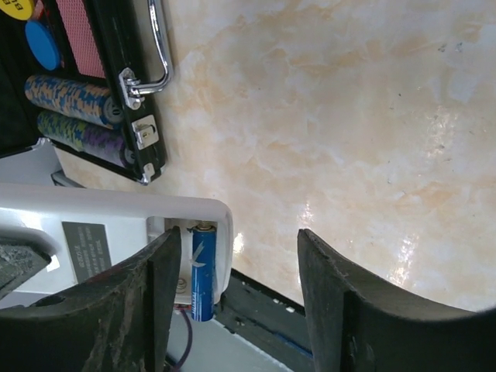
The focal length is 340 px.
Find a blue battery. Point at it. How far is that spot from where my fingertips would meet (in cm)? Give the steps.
Where the fingertips would meet: pixel (238, 234), depth: about 14.9 cm
Blue battery: pixel (203, 268), depth: about 14.4 cm
Ahead = object depth - fingertip depth = 14.4 - 14.9 = -0.5 cm
Right of the fingertips: about -1.5 cm
Down from the fingertips: about 1.4 cm
Straight-line distance = sqrt(ahead^2 + right^2 + down^2) = sqrt((-0.5)^2 + (-1.5)^2 + 1.4^2) = 2.1 cm
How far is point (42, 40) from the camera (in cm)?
35.3
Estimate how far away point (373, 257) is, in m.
0.26
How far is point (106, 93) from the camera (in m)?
0.31
